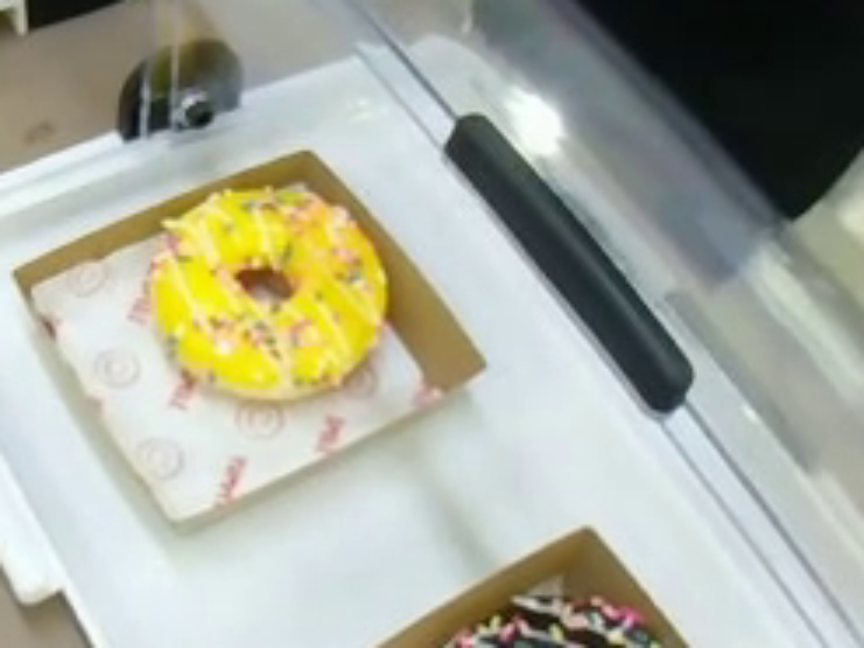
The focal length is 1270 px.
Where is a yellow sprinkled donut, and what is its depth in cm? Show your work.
Pixel: (267, 274)
Opposite edges: (152, 292), (386, 292)
Span in the image = 386 - 152 = 234 px
True span: about 9.2 cm
Distance = focal length * true span / span in the image = 1270 * 9.2 / 234 = 49.9 cm
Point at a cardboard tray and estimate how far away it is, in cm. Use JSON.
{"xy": [578, 562], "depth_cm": 45.6}
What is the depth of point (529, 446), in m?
0.503
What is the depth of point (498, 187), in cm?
31.2
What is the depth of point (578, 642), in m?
0.422
